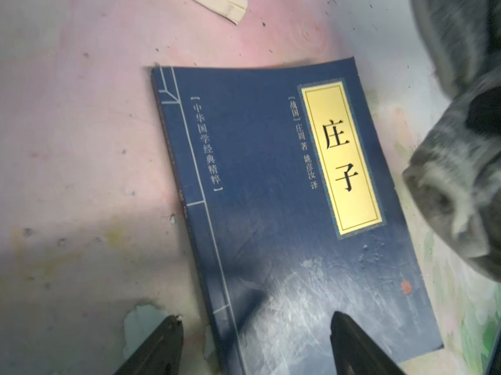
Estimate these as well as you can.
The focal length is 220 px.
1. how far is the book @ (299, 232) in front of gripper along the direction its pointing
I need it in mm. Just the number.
38
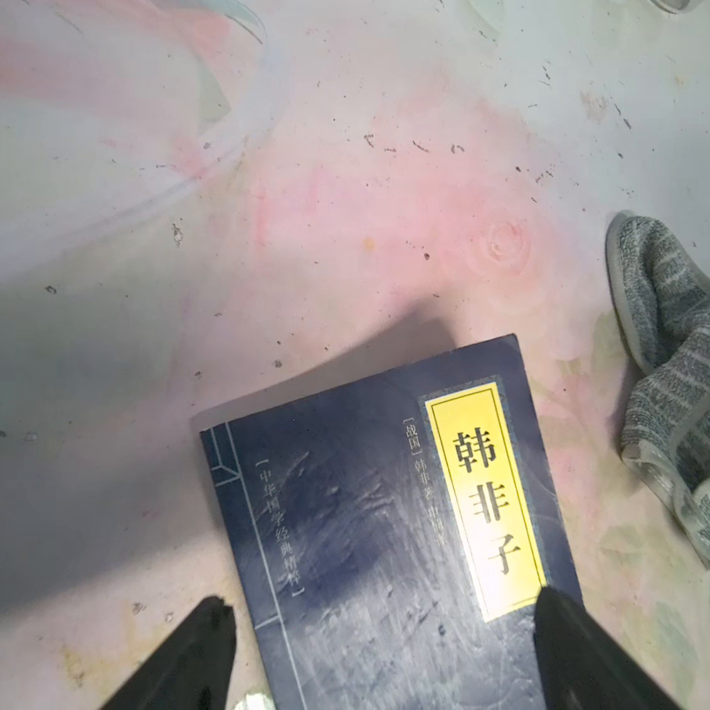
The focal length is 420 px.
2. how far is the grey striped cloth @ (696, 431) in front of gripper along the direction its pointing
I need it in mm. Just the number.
134
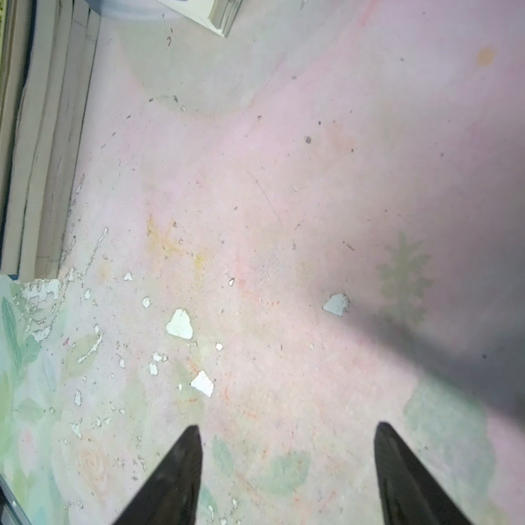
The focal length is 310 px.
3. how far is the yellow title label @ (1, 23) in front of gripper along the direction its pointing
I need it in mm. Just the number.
149
